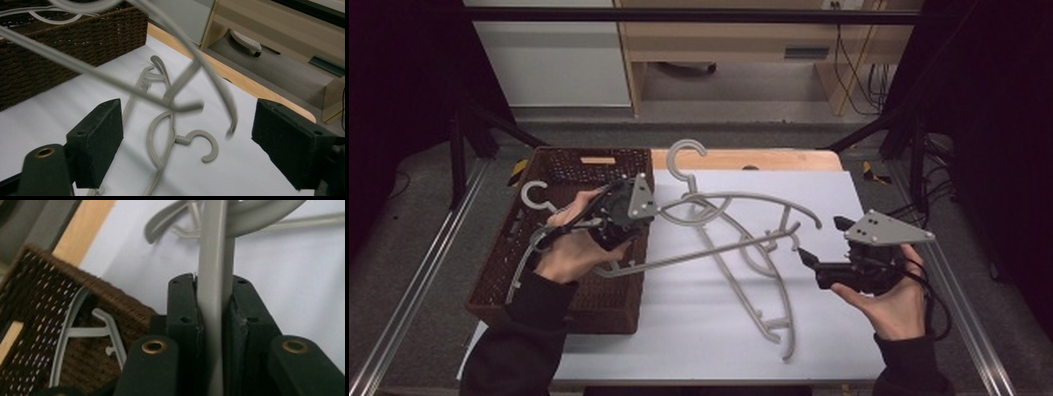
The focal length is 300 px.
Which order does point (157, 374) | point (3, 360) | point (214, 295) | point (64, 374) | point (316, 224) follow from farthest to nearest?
point (64, 374)
point (3, 360)
point (316, 224)
point (214, 295)
point (157, 374)

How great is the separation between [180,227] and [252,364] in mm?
286

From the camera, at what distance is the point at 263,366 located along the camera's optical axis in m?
0.079

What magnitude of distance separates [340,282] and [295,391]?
252 mm

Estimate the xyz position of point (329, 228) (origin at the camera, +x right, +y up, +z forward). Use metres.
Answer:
(0.154, 0.068, 0.290)

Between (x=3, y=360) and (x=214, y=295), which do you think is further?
(x=3, y=360)

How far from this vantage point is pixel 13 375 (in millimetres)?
369

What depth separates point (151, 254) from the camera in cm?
38.2

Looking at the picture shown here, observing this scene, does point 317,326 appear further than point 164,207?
No

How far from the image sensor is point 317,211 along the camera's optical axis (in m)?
0.299

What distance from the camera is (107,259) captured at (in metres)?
0.415

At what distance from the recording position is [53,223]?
4.915 ft

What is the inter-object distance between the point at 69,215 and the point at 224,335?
4.988 ft

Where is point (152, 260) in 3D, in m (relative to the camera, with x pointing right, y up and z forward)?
(-0.025, 0.048, 0.380)

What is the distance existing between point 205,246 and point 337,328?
0.744 feet

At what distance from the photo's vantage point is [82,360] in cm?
38.2

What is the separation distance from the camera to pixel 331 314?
271mm

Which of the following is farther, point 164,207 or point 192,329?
point 164,207

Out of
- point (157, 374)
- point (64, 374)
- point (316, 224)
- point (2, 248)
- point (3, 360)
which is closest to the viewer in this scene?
point (157, 374)

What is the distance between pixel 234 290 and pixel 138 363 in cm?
4.2

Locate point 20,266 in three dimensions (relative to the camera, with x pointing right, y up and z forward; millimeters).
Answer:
(-159, 34, 316)

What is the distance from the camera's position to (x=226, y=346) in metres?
0.089

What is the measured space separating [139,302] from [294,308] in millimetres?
175
